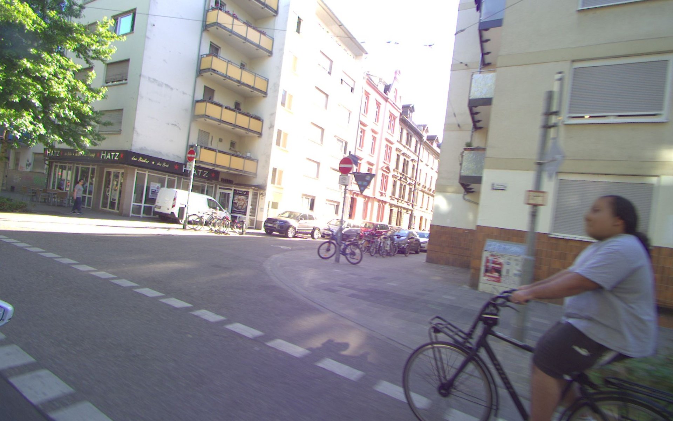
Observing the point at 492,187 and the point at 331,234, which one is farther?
the point at 331,234

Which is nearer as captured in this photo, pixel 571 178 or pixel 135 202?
pixel 571 178

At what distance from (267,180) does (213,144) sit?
14.0 feet

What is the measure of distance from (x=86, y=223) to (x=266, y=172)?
11.3 metres

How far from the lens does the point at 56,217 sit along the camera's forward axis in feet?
49.3

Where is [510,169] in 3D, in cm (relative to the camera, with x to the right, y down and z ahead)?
(462, -130, 927)

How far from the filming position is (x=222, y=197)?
24303mm

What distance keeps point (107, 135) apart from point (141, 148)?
278cm

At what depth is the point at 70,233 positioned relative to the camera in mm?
10813

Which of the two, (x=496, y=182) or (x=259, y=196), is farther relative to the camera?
(x=259, y=196)

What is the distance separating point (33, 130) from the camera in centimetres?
1382

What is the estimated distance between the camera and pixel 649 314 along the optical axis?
1.98 meters

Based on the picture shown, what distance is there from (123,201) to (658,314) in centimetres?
2138

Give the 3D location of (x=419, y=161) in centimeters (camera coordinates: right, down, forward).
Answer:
(1179, -821, 5024)

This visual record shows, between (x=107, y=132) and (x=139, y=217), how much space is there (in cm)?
543

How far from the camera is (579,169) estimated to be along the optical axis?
8.48m

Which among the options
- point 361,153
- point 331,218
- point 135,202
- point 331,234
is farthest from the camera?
point 361,153

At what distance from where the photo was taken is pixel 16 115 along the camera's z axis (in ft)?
42.4

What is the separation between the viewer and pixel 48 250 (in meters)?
7.51

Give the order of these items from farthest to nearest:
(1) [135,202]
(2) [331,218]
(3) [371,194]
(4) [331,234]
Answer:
(3) [371,194] → (2) [331,218] → (4) [331,234] → (1) [135,202]

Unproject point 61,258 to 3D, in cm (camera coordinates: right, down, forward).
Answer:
(-554, 74, 692)

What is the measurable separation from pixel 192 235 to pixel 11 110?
28.1 ft

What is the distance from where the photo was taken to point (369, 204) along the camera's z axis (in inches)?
1491
